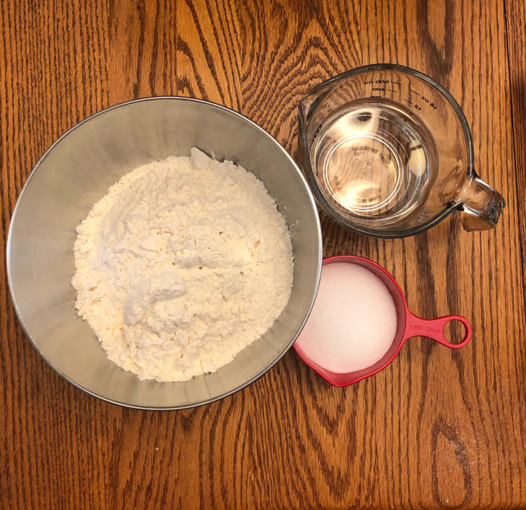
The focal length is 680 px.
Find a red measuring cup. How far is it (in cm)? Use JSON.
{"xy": [402, 328], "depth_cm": 51.2}
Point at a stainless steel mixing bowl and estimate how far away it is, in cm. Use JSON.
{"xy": [89, 183], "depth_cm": 50.8}
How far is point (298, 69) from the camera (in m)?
0.538
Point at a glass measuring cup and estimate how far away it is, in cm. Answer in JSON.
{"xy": [391, 154], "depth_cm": 54.2}
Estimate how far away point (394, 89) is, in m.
0.525
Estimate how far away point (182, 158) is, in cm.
51.8
